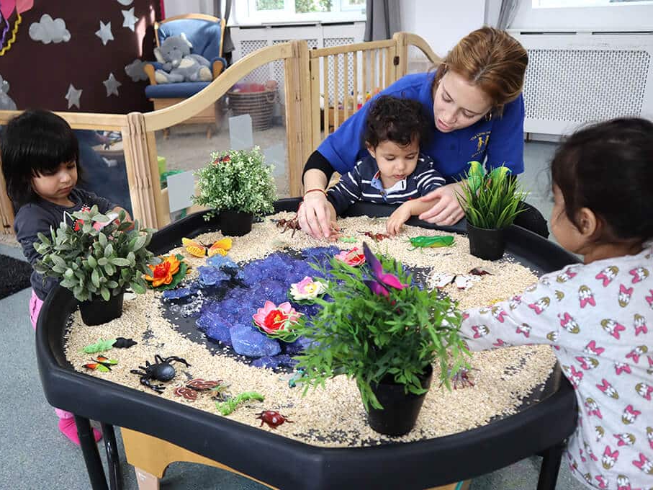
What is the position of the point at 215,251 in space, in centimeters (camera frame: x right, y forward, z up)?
(-28, 144, -2)

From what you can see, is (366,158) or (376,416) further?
(366,158)

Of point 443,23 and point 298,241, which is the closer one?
point 298,241

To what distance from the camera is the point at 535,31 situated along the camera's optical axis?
4.61 metres

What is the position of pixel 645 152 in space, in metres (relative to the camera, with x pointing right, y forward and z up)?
(0.43, 0.75, 0.13)

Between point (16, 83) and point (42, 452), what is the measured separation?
9.99 feet

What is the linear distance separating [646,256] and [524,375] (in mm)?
274

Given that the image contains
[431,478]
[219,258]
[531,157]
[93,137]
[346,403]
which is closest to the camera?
[431,478]

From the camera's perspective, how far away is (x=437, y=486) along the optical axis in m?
0.76

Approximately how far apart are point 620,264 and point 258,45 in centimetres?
541

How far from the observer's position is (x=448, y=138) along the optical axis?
5.57 feet

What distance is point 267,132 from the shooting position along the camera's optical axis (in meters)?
2.76

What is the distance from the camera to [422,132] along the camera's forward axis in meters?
1.61

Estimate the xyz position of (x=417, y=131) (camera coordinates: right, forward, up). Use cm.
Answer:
(26, 159, 32)

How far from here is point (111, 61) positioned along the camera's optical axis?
4685mm

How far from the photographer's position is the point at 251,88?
2571 mm

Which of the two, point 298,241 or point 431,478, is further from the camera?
point 298,241

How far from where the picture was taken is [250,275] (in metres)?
1.31

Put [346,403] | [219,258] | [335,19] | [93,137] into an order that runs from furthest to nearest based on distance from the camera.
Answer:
[335,19] → [93,137] → [219,258] → [346,403]

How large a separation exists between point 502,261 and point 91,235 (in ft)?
3.10

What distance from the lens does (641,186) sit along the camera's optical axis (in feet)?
2.44

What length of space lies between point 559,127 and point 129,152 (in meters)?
3.90

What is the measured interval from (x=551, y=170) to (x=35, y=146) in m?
1.27
